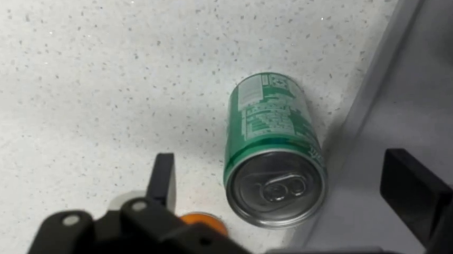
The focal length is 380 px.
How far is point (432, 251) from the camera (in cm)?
8.4
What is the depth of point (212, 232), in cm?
9.3
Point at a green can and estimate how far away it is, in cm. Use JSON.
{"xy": [269, 114], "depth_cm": 22.1}
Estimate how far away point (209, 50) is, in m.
0.277
